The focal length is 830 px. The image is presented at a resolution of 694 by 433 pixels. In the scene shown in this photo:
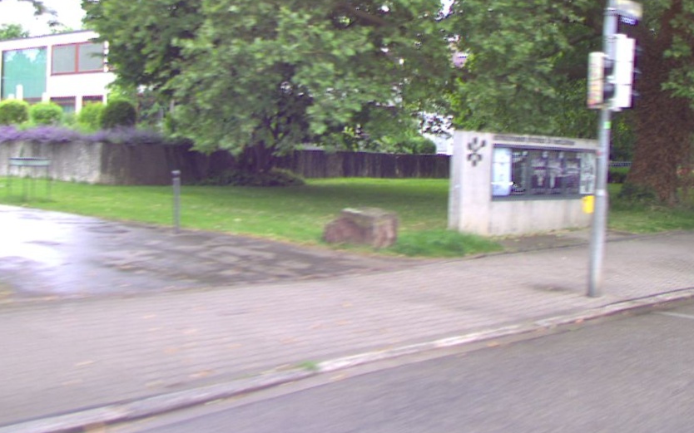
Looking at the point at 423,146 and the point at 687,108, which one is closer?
the point at 687,108

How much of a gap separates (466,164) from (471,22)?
7.38 m

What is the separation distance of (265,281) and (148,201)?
35.5 ft

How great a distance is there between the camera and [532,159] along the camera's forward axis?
16235 mm

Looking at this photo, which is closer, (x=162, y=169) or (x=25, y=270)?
(x=25, y=270)

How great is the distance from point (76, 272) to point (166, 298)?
159 cm

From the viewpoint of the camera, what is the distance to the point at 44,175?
28.0 meters

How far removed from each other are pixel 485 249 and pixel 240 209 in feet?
23.3

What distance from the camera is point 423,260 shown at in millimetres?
12208

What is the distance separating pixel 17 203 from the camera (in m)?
18.0

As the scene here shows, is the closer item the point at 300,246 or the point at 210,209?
the point at 300,246

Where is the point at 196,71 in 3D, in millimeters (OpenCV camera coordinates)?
(-3485, -3250, 18794)

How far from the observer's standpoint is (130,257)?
10.6 metres

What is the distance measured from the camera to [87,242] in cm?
1179

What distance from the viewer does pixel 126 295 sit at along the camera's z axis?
821 centimetres

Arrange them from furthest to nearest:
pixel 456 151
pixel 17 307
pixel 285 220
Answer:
pixel 285 220, pixel 456 151, pixel 17 307

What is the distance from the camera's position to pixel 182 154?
2960cm

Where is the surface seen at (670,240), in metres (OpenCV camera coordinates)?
(5.97, 0.41, 16.69)

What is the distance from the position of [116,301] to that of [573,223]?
38.5 ft

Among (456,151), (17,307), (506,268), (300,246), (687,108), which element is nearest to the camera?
(17,307)

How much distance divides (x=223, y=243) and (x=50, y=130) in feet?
57.9

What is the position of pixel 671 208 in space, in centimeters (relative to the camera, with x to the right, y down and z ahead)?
(803, -24, 2232)

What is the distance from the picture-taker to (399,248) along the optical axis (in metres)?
13.2
